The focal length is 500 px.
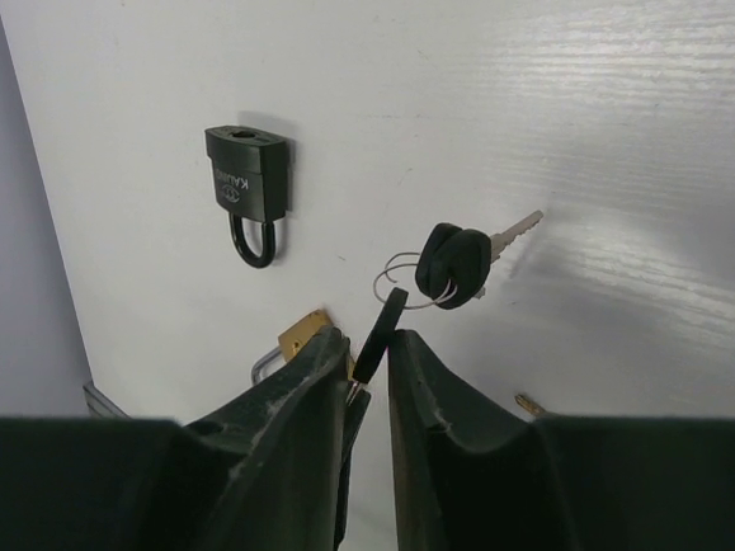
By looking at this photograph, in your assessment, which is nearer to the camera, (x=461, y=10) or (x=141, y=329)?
(x=461, y=10)

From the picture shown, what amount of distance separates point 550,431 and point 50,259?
2.497 feet

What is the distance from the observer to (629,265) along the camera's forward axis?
18.8 centimetres

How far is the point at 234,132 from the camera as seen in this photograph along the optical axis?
0.298m

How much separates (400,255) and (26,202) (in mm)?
578

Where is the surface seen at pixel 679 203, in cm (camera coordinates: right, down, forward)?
(10.9, -2.5, 17.1)

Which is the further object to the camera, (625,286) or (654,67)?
(625,286)

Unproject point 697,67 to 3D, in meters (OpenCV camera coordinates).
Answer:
(0.107, -0.067, 0.157)

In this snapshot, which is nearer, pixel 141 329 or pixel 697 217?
pixel 697 217

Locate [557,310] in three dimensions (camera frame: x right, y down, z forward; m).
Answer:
(0.082, 0.015, 0.213)

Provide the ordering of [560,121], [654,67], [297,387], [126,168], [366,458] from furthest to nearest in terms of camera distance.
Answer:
[126,168], [366,458], [560,121], [654,67], [297,387]

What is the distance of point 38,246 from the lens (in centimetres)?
64.5

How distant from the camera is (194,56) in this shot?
32.9 cm

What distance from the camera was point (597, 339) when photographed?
0.673 feet

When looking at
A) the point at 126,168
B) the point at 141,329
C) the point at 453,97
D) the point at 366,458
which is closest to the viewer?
the point at 453,97

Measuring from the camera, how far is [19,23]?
1.668ft

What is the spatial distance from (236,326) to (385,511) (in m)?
0.176

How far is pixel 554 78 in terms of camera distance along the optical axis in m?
0.186

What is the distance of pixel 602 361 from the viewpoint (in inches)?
8.13

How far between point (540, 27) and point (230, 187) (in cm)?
19.1

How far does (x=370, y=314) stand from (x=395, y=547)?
0.175 meters

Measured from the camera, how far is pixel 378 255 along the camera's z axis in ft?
0.895

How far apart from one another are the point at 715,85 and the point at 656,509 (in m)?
0.173
